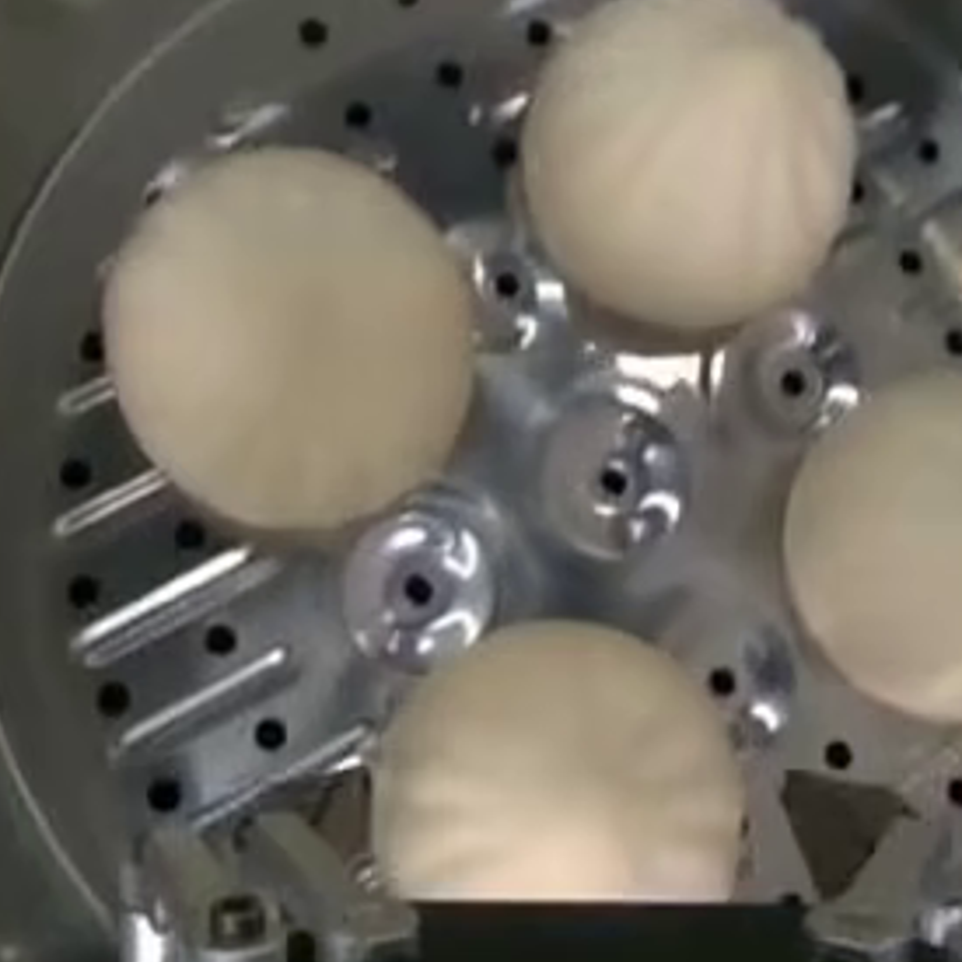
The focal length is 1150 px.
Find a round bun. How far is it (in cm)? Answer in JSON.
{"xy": [288, 302], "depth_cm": 22.0}
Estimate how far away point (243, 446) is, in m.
0.223
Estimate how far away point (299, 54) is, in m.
0.266
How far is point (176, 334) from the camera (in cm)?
21.8
